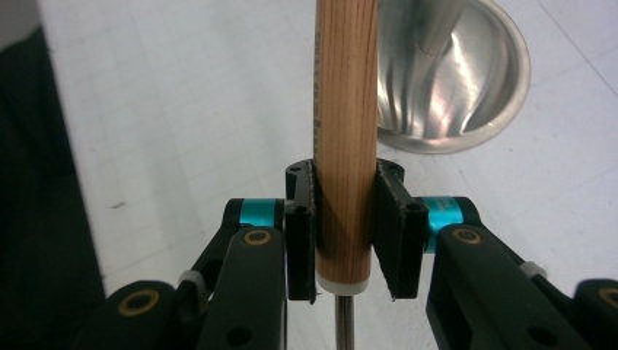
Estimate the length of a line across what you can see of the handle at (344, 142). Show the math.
Physical size ≈ 1.8 cm
Edges: (315, 142), (376, 142)
Size in pixels = 376 - 315 = 61 px
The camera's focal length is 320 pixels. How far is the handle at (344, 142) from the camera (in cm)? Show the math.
Distance = focal length × physical size / size in pixels = 320 × 1.8 / 61 = 9.4 cm
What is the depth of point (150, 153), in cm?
23.3
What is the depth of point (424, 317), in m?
0.190
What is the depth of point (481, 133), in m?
0.213
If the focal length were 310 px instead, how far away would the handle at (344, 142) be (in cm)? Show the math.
Distance = focal length × physical size / size in pixels = 310 × 1.8 / 61 = 9.1 cm
